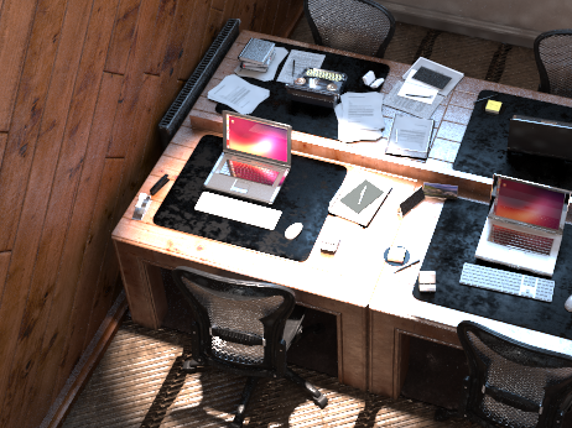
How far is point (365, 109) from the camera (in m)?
6.15
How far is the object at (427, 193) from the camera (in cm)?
565.5
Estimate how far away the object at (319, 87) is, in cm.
625.1
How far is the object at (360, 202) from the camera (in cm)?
567.1
